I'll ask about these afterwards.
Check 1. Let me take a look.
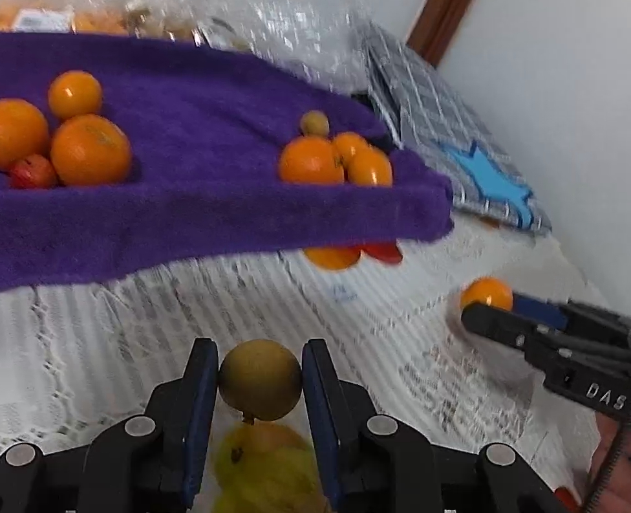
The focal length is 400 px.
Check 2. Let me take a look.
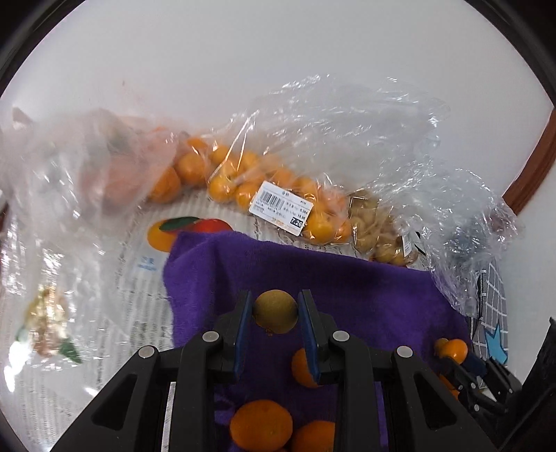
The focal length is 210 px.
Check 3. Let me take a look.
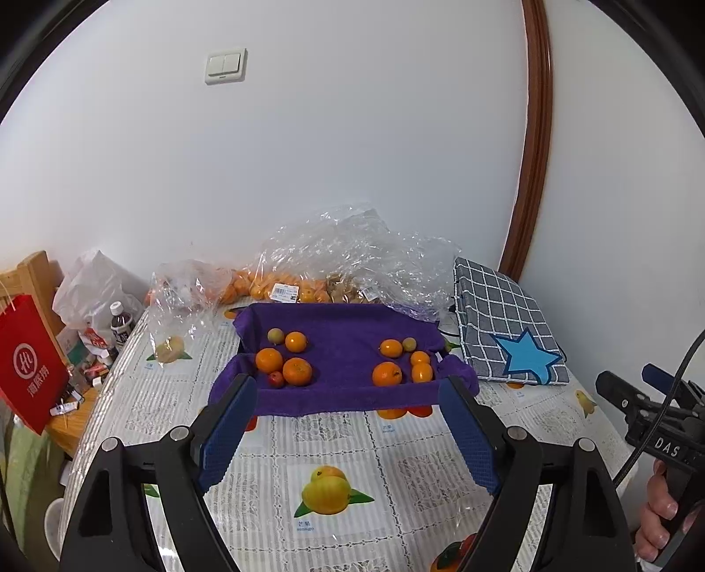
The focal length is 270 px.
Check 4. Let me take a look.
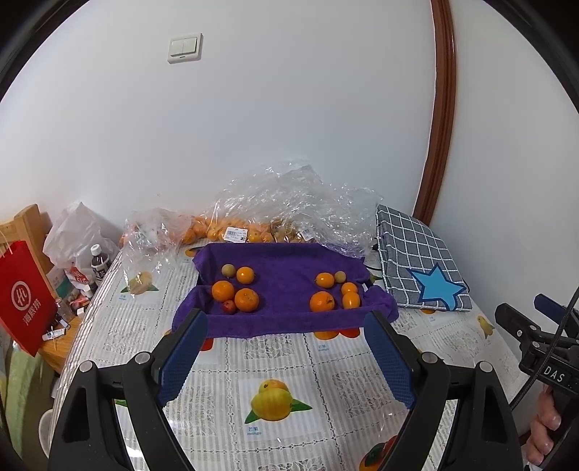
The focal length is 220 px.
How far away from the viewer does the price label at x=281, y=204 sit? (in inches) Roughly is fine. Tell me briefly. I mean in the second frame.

8 inches.

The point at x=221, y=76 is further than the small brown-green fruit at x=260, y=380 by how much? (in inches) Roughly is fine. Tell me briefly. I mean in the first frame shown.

Approximately 8 inches.

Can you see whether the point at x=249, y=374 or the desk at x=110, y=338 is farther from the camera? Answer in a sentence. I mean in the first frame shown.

It's the desk at x=110, y=338.

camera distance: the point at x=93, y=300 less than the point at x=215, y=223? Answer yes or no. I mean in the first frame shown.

yes

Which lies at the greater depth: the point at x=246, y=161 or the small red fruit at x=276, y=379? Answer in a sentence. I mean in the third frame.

The point at x=246, y=161 is more distant.

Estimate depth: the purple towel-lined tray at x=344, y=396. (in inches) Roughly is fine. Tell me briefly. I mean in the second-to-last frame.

Depth: 13 inches.

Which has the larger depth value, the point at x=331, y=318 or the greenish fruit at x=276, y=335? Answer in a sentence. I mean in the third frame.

That would be the point at x=331, y=318.

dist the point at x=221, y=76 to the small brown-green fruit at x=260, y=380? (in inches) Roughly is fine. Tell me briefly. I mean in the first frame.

12 inches

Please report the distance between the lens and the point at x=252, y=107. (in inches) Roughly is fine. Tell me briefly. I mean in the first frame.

Around 13 inches.

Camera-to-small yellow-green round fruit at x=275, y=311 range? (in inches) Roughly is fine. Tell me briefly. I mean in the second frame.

Looks like 4 inches.

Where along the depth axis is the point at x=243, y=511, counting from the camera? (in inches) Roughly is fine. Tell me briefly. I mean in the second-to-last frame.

Approximately 8 inches.

